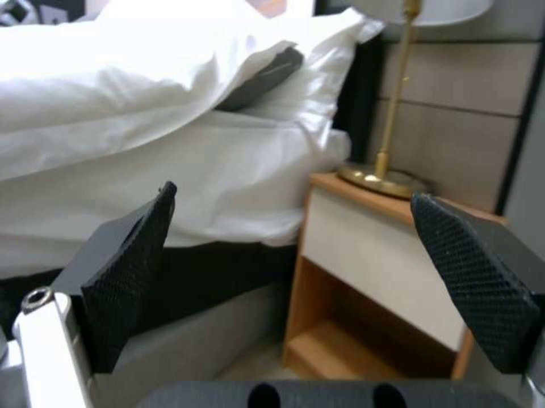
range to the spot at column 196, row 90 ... 47.4 cm
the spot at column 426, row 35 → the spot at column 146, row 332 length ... 91.2 cm
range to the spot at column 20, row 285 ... 37.7 cm
